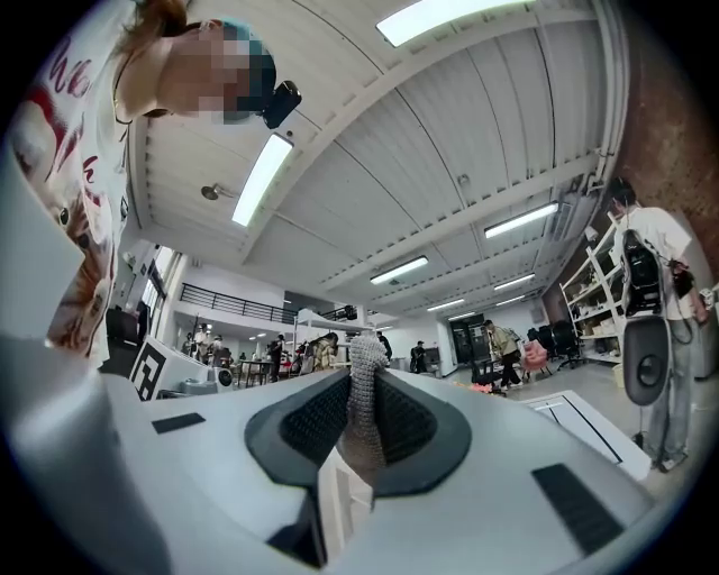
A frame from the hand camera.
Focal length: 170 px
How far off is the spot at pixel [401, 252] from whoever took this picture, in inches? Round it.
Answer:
116 inches
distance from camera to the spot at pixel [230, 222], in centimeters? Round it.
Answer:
218 centimeters
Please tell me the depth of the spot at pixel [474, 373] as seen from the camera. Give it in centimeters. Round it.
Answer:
273 centimeters
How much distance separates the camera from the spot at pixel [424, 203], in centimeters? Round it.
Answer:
220 centimeters
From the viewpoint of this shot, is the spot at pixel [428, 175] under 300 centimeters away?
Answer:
Yes
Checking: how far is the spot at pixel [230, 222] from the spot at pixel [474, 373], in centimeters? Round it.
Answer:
508 centimeters
